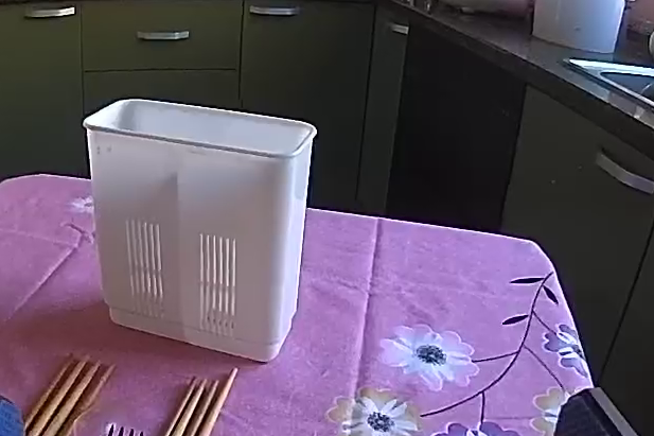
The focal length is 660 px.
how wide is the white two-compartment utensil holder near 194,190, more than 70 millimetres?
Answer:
yes
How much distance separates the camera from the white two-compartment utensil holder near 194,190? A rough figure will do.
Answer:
40 centimetres
